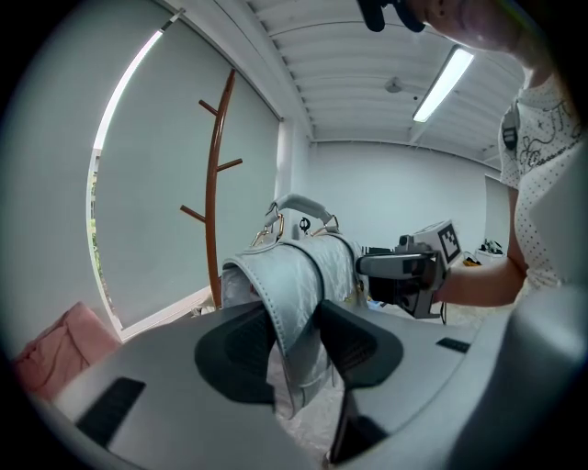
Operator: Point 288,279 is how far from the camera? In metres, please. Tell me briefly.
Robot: 0.09 m or so.
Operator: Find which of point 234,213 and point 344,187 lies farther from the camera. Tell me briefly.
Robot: I think point 344,187.
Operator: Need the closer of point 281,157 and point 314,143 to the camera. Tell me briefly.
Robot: Point 281,157, by the look of it.
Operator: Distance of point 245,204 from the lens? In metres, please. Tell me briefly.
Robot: Depth: 1.30 m.
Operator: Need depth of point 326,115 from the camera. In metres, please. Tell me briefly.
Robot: Somewhere near 1.99 m.
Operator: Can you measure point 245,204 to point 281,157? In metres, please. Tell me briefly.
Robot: Roughly 0.98 m.
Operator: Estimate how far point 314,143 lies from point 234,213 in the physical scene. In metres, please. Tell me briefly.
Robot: 2.56 m or so.
